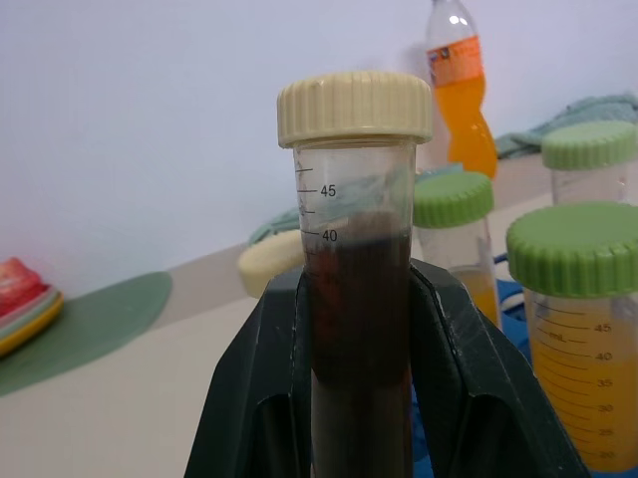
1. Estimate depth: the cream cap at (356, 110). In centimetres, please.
Around 7.1 centimetres.
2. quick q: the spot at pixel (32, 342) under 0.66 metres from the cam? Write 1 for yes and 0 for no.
1
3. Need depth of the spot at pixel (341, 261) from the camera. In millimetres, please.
Around 78 millimetres.
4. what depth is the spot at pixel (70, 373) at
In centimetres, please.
Around 36.3 centimetres.
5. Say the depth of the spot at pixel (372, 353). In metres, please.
Around 0.081 metres.
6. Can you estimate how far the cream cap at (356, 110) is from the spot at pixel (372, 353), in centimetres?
Around 4.8 centimetres.
